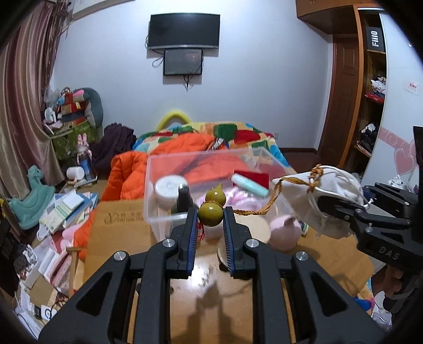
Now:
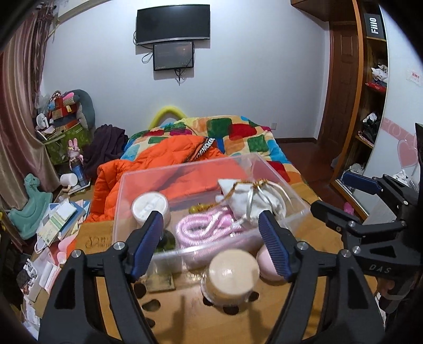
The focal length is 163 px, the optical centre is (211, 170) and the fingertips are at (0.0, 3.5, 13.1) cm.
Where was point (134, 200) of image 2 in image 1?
[157, 181]
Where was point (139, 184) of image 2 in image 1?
[163, 167]
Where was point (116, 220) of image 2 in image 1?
[144, 195]
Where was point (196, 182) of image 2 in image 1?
[210, 171]
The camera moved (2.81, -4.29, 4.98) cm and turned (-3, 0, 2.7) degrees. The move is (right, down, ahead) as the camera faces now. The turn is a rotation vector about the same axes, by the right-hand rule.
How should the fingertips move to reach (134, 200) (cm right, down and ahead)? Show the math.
In image 1: (157, 181)
Lens distortion: too large to triangulate
Estimated depth ≈ 25.7 cm
Right of the camera ≈ -13.4 cm
Down from the camera ≈ 5.2 cm
From the fingertips = (right, down, depth) - fingertips = (-13.4, 5.2, 25.7) - (0.0, 3.5, 13.1) = (-13.4, 1.7, 12.6) cm
Is that point where the fingertips would close? no
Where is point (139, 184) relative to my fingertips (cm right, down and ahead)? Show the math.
In image 1: (163, 167)
Lens distortion: too large to triangulate
Estimated depth ≈ 26.9 cm
Right of the camera ≈ -12.7 cm
Down from the camera ≈ 2.4 cm
From the fingertips = (right, down, depth) - fingertips = (-12.7, 2.4, 26.9) - (0.0, 3.5, 13.1) = (-12.7, -1.1, 13.8) cm
Is that point where the fingertips would close? no
